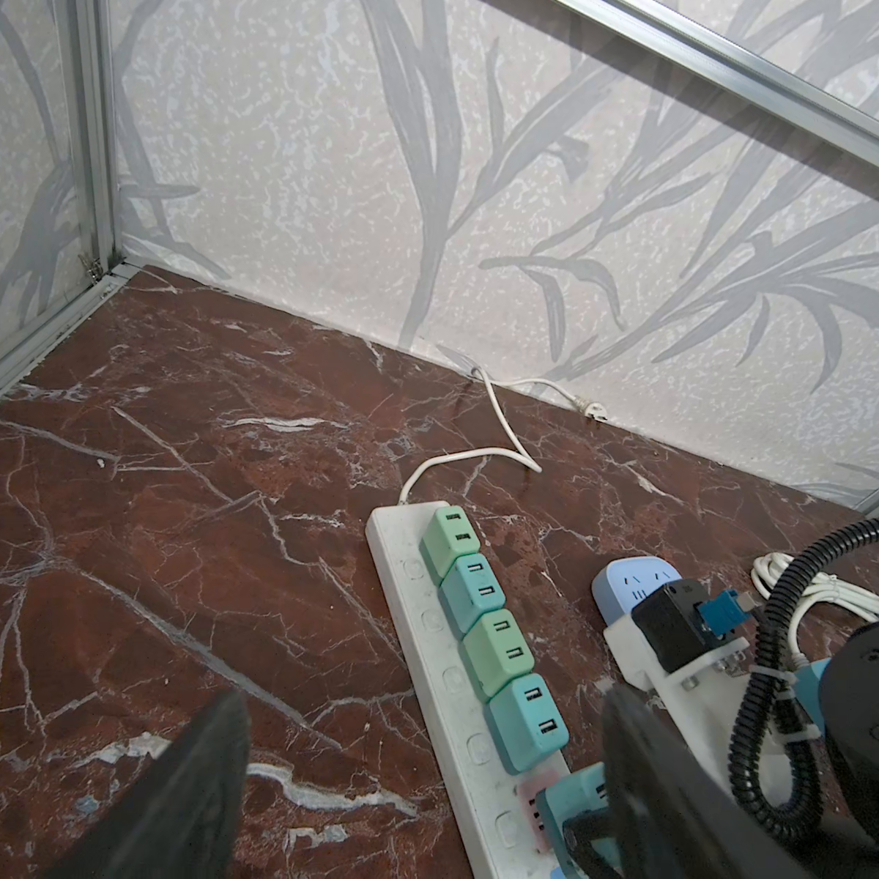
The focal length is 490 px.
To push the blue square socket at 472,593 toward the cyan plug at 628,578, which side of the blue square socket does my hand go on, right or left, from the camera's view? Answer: left
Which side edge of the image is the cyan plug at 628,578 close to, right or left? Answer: right
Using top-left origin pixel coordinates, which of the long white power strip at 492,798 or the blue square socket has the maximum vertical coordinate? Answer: the long white power strip
